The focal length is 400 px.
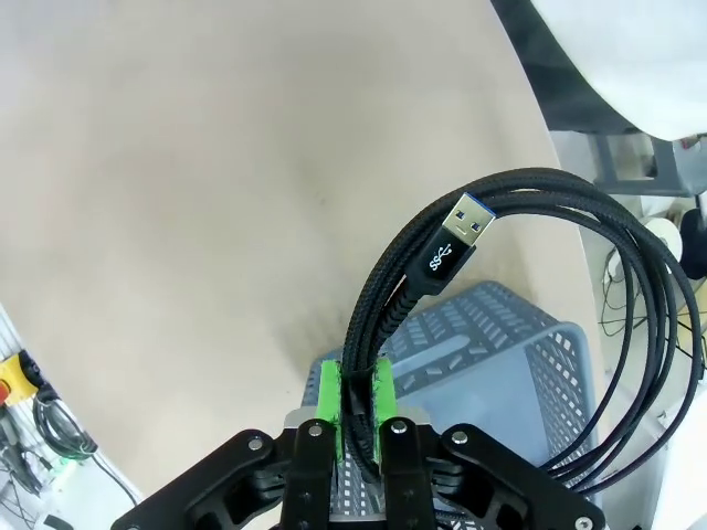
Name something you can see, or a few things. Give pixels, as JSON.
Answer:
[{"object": "coiled black cable", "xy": [387, 287]}]

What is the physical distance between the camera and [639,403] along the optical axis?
0.437 ft

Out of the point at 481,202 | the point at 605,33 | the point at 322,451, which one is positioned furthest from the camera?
the point at 605,33

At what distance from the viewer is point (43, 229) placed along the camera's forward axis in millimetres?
314

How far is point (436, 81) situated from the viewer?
295 mm

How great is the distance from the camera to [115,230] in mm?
319

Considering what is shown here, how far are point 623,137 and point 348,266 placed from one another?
127.6 centimetres

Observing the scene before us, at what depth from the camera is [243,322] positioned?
35.1 centimetres

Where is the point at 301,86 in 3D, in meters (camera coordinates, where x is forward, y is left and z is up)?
(0.293, 0.042, 0.149)

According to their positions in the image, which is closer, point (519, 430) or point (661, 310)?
point (661, 310)

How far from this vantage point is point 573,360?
248 mm

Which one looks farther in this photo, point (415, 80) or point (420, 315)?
point (420, 315)

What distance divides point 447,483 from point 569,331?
17.7cm

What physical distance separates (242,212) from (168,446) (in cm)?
28.6

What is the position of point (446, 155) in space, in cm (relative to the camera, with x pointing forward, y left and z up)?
(31.4, -7.7, 9.7)

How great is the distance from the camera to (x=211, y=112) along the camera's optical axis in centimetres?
29.5

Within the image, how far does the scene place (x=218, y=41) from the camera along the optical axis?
277mm

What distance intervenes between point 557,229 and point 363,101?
0.21 metres
